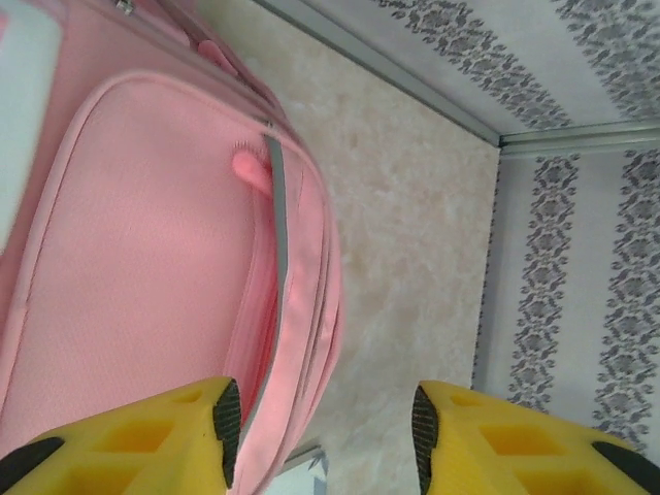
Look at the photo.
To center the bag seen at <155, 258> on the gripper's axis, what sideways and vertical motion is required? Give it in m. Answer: It's 0.087 m to the left and 0.022 m down in the gripper's frame.
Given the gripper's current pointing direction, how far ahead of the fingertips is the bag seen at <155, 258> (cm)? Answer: 11.3 cm along the approach axis.
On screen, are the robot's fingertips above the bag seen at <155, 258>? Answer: No.
